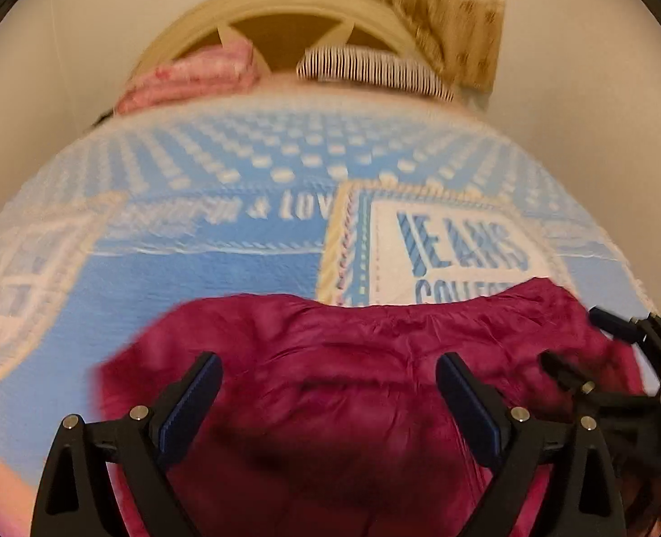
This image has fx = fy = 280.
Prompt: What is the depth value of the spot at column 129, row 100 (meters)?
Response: Around 0.71 metres

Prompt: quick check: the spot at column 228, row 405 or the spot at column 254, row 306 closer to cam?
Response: The spot at column 228, row 405

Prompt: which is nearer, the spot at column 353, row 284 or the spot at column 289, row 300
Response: The spot at column 289, row 300

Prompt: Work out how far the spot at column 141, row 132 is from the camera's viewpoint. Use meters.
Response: Around 0.53 metres

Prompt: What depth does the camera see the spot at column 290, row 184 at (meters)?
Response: Around 0.33 metres

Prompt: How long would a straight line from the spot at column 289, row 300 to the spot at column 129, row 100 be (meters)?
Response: Around 1.13 metres

